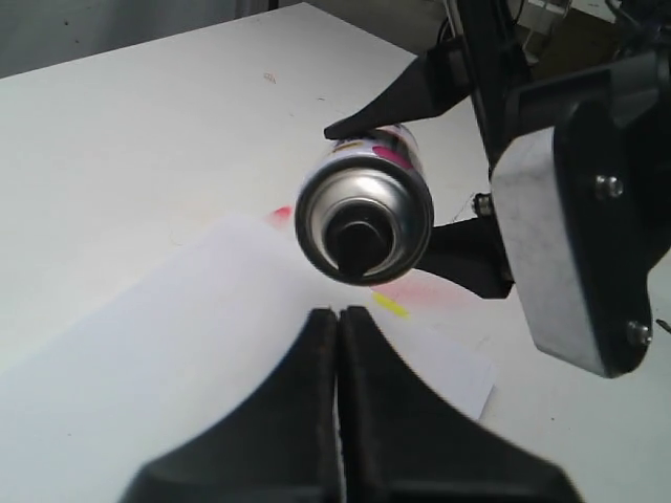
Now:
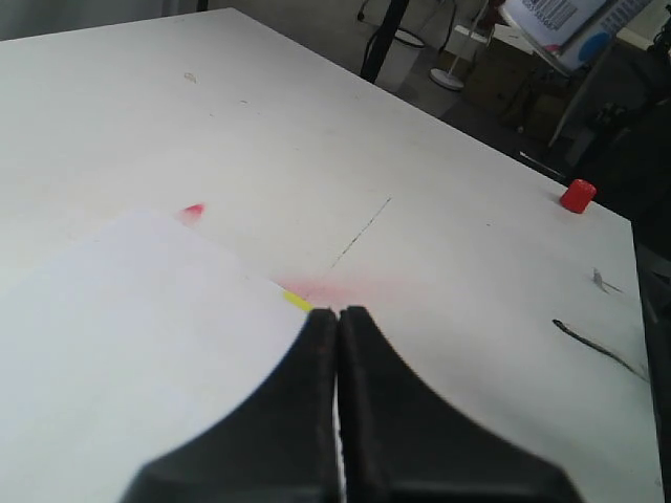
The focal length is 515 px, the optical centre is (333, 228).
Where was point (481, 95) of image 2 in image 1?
[559, 70]
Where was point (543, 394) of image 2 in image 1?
[650, 400]
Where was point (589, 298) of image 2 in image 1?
out of view
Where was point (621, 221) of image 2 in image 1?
out of view
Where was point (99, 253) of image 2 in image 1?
[197, 258]
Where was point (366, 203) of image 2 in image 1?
[449, 199]
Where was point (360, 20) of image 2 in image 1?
[426, 0]
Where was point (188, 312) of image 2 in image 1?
[282, 316]
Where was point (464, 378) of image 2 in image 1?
[564, 384]
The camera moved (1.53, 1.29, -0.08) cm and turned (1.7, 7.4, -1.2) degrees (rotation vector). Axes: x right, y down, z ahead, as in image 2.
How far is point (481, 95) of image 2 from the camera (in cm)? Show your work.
Match in image 1: (559, 70)
Lens distortion: small
With the camera's turn undone = (559, 70) rotated by (-1.7, -7.4, 1.2) degrees = (485, 97)
Parallax in x = 485 - 481 = 4 px, too small to triangulate
Estimated depth: about 337.2 cm
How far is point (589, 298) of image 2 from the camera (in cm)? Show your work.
Match in image 1: out of view, so can't triangulate
Estimated depth: about 53.7 cm
